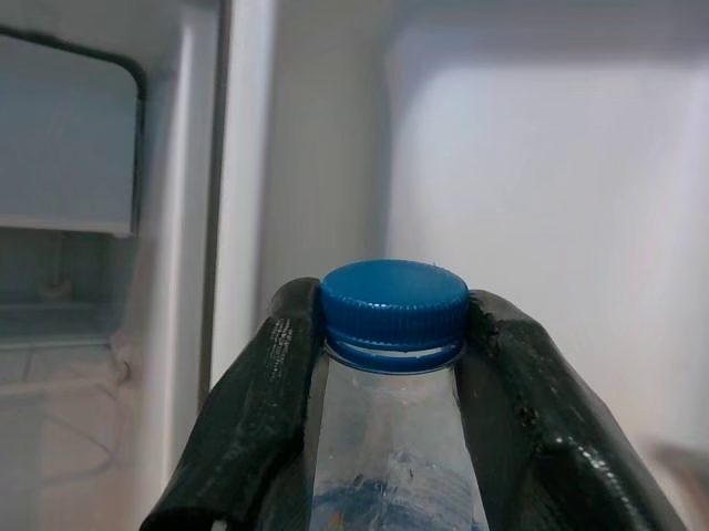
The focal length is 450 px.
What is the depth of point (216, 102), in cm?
23.0
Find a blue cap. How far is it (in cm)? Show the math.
Pixel: (384, 306)
Opposite edges: (325, 316), (464, 316)
Size in pixels = 464 - 325 = 139 px
Physical size ~ 2.6 cm
Distance = focal length * physical size / size in pixels = 450 * 2.6 / 139 = 8.4 cm
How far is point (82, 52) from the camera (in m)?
0.277
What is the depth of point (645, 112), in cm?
15.0
